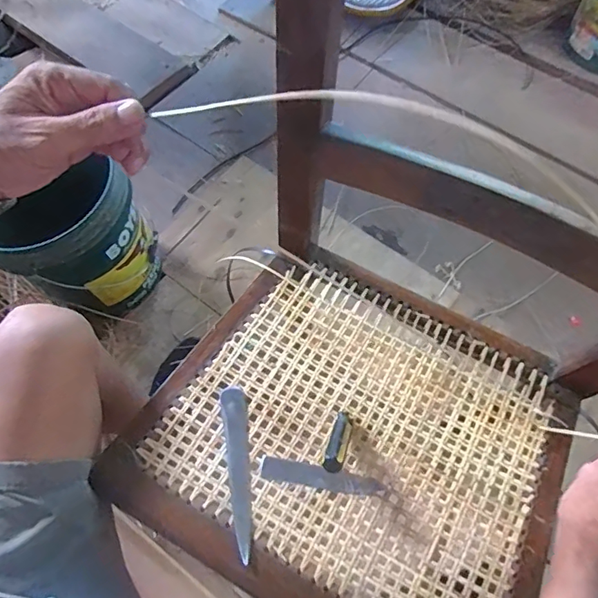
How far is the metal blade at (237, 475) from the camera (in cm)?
52.8
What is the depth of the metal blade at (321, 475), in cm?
53.1
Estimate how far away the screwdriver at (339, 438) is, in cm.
51.6
